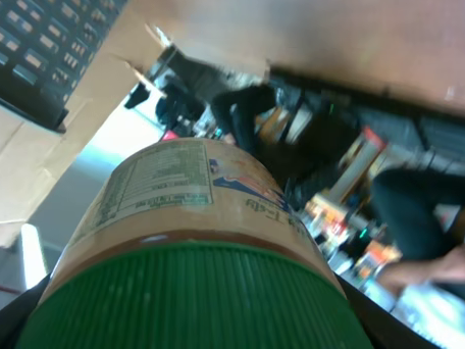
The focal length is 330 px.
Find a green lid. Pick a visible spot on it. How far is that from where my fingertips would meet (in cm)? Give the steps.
Where the fingertips would meet: pixel (203, 285), depth: about 9.5 cm
Green lid: pixel (188, 294), depth: about 5.5 cm
Ahead = object depth - fingertip depth = 5.5 - 9.5 = -4.0 cm
Right of the fingertips: about -0.2 cm
Down from the fingertips: about -1.3 cm
Straight-line distance = sqrt(ahead^2 + right^2 + down^2) = sqrt((-4.0)^2 + (-0.2)^2 + (-1.3)^2) = 4.2 cm
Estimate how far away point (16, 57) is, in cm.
42.2
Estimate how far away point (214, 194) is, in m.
0.080
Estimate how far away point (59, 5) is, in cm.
42.8
